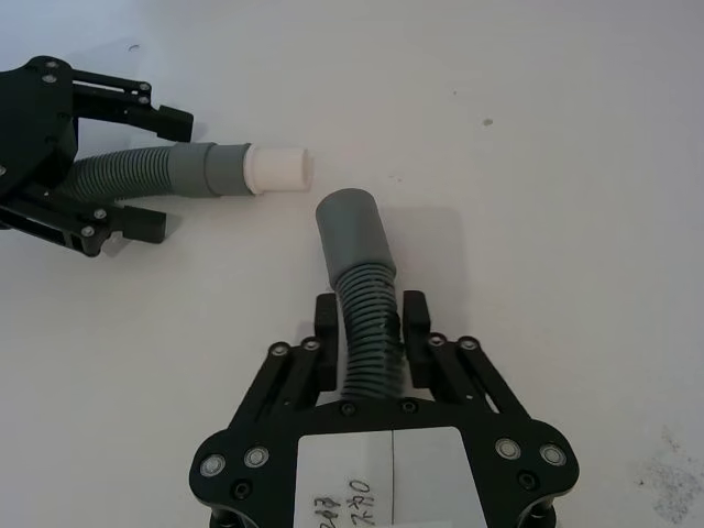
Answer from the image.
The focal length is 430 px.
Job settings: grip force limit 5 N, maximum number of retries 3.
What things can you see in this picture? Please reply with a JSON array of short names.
["black gripper in the foreground", "black gripper at the left", "grey ribbed hose with a plain grey end", "grey ribbed hose with a white tip", "white label with handwriting", "pale surface with a few marks"]

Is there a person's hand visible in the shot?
No, none visible

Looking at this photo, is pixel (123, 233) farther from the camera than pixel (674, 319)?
Yep

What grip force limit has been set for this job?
5 N

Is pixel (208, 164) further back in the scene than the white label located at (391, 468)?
Yep

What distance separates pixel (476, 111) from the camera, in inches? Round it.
8

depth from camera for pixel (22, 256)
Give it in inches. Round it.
8

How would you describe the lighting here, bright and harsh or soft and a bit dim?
Soft and a bit dim

